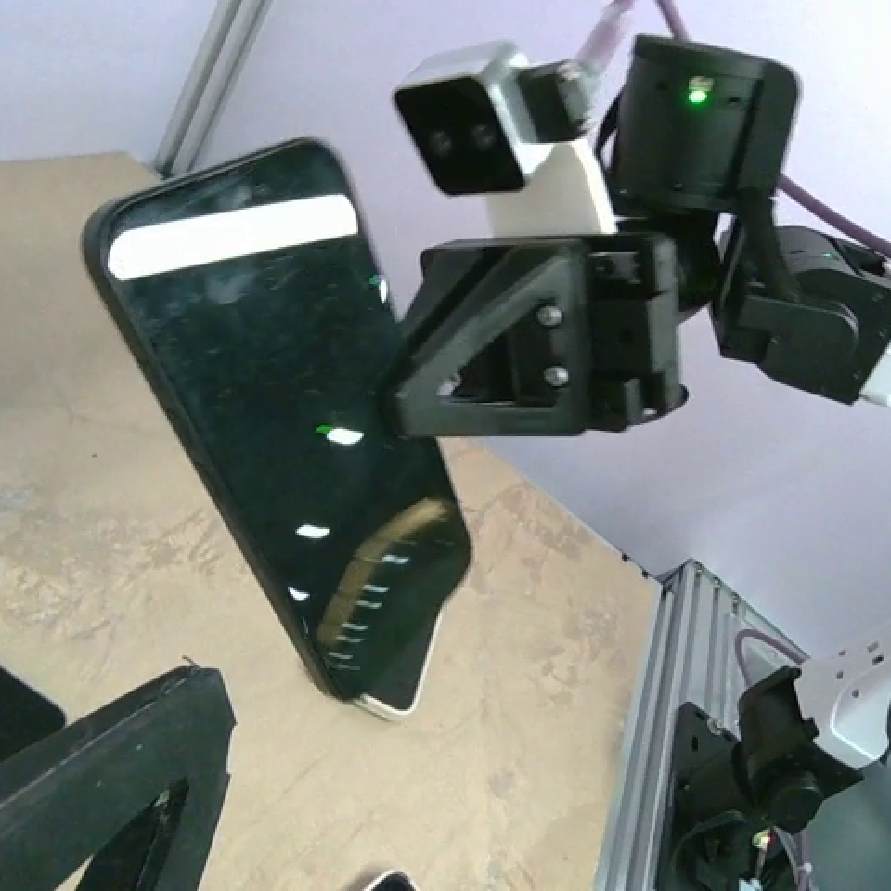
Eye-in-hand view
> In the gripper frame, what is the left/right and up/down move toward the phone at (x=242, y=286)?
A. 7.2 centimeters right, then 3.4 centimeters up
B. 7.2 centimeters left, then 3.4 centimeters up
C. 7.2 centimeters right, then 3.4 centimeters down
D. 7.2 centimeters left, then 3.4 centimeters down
B
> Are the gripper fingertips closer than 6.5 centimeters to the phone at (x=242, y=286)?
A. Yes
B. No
B
